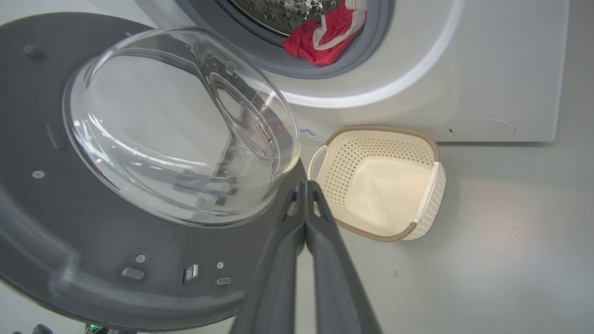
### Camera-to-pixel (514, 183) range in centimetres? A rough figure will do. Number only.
39

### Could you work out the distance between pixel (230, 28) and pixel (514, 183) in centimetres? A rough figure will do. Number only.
57

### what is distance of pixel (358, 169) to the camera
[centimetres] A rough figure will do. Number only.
56

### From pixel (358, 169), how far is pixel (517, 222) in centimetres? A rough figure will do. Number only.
31

